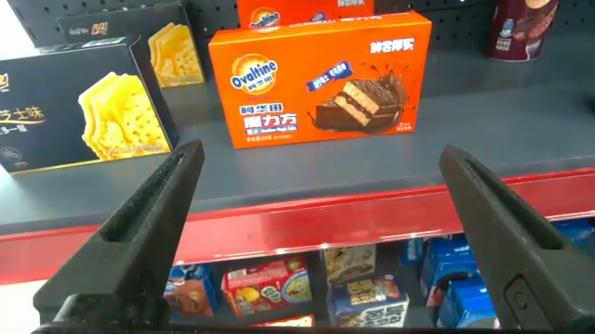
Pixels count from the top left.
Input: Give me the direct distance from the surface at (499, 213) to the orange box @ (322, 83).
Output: I'd say 7.4 inches.
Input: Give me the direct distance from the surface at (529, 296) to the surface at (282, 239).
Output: I'd say 6.9 inches.
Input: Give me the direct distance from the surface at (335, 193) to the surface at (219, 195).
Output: I'd say 3.5 inches.
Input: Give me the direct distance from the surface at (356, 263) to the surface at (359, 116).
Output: I'd say 14.0 inches.
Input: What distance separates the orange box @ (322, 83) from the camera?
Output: It's roughly 9.9 inches from the lens.
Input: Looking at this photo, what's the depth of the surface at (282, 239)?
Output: Around 9.2 inches.
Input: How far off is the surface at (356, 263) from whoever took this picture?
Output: The surface at (356, 263) sits about 21.7 inches away.
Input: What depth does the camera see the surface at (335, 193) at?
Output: Looks like 9.4 inches.
